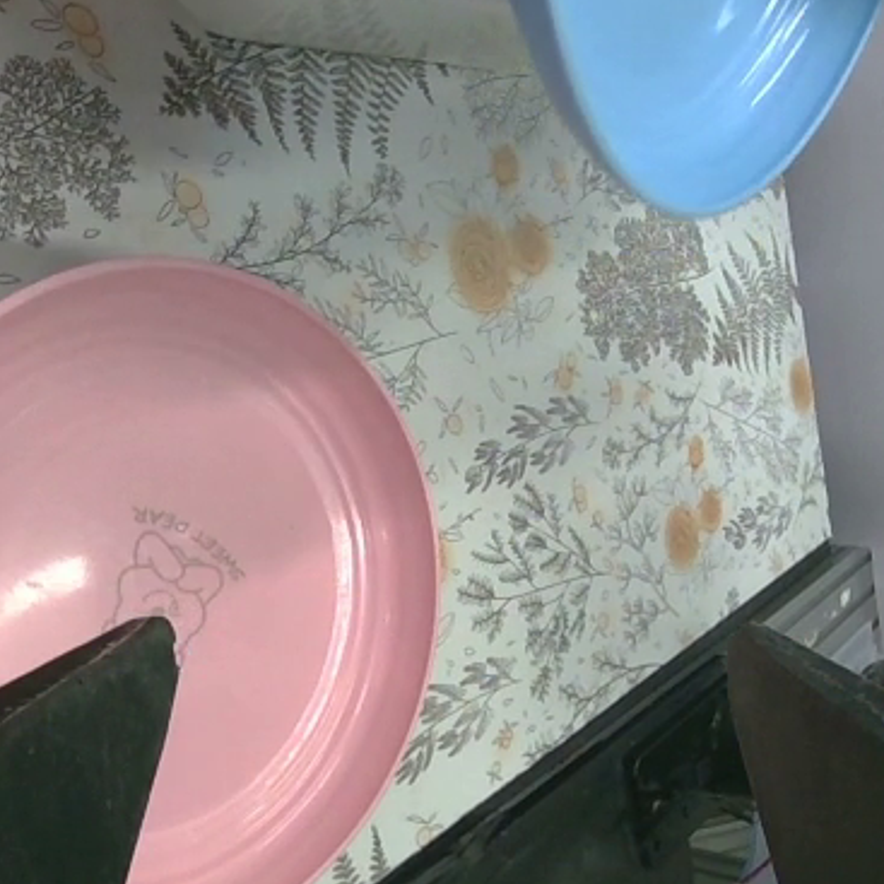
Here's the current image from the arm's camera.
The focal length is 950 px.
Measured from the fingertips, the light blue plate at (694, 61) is seventeen centimetres away.
